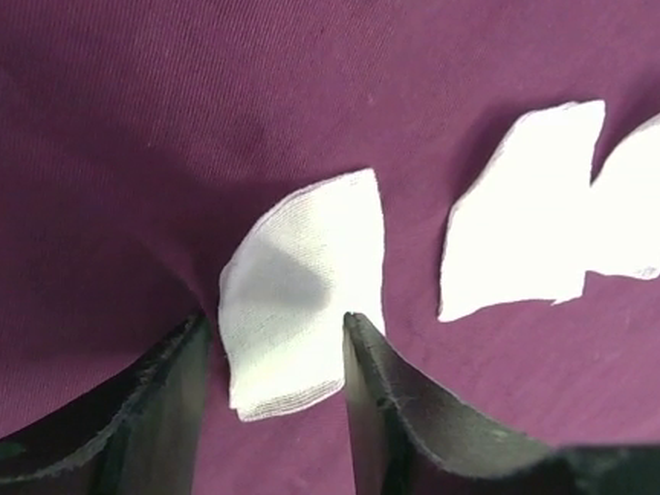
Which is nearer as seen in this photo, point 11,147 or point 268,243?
point 11,147

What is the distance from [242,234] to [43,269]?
4.4cm

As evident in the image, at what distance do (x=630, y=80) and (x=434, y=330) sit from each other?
9.6 centimetres

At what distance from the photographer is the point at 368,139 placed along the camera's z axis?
0.145m

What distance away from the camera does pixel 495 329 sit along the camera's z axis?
20.9 centimetres

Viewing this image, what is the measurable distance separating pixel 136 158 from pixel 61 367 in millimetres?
54

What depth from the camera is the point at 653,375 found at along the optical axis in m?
0.289

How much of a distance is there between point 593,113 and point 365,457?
0.122 metres

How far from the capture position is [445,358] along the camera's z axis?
0.204 metres

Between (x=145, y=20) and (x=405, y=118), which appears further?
(x=405, y=118)

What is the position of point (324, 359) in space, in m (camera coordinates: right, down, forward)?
(-0.002, 0.032, 0.171)

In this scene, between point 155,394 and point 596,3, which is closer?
point 155,394

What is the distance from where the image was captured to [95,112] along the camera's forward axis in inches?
4.39

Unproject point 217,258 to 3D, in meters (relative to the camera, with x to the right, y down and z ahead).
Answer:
(-0.027, 0.003, 0.142)

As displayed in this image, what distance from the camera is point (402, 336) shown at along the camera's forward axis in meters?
0.187

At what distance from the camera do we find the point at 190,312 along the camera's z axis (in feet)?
0.478

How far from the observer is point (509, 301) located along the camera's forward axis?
204mm

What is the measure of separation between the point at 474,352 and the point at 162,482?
0.450 ft

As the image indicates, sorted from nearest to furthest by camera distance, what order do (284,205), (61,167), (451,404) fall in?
(451,404) < (61,167) < (284,205)

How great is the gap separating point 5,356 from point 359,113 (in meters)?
0.097

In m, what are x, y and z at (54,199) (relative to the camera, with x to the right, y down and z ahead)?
(-0.055, -0.010, 0.116)

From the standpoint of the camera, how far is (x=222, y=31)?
0.115 meters

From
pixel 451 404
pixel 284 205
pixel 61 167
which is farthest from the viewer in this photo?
pixel 284 205
